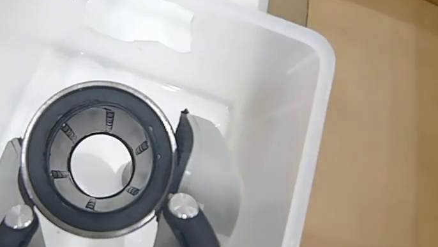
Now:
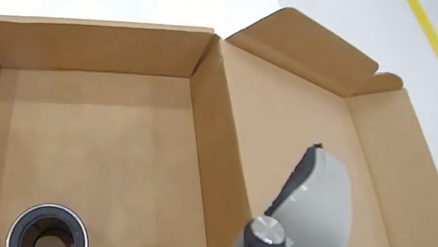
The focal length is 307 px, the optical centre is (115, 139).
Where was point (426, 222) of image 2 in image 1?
out of view
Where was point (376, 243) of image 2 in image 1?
out of view
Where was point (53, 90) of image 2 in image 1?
out of view
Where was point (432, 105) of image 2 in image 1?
out of view
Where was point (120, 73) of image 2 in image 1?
out of view
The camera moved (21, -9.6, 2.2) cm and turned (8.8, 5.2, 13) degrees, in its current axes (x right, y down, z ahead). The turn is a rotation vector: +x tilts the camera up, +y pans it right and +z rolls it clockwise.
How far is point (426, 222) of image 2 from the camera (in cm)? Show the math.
Match in image 1: out of view, so can't triangulate
Depth by eye ≈ 27.5 cm
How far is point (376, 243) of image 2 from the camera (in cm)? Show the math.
Match in image 1: out of view, so can't triangulate
Depth by eye ≈ 27.4 cm
